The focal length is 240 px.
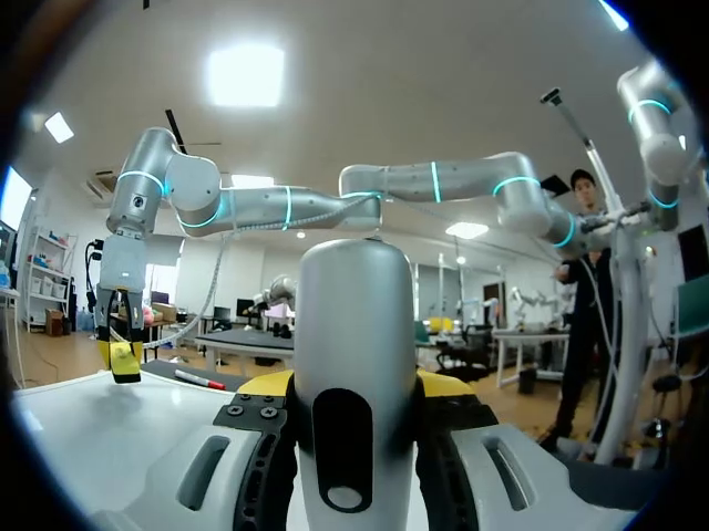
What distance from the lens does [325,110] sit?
1706 millimetres

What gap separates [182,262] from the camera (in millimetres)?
3918

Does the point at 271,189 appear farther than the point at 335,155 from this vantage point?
No

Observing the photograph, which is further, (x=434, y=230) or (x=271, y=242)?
(x=271, y=242)

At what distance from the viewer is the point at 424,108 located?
163.8cm

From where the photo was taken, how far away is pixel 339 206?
0.511 meters

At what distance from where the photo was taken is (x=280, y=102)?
5.107 ft

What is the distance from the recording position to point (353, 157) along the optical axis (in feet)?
7.890

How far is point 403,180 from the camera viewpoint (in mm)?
504

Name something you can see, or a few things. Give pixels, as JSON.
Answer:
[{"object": "probe", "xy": [356, 355]}]

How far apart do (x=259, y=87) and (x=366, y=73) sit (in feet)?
2.762

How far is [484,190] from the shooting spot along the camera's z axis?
46.4cm

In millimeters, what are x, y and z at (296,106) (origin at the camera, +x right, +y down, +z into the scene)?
(-565, -1484, 1638)

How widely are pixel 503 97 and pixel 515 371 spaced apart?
3.940m

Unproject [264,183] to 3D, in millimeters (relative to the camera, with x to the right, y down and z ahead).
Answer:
(-1296, -1230, 2821)

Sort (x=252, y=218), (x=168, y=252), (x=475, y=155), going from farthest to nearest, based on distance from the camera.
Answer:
(x=168, y=252) → (x=475, y=155) → (x=252, y=218)

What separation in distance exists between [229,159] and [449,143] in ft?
8.156

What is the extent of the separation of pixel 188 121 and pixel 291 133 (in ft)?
3.748
